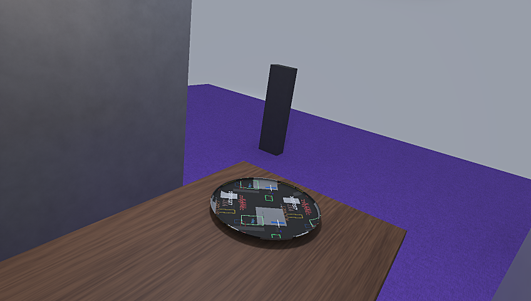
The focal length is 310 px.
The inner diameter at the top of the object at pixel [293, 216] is 26.4 cm.
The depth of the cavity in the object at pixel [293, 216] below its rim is 1.5 cm.
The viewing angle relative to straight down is 68 degrees.
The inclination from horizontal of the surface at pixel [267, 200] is 0 degrees.
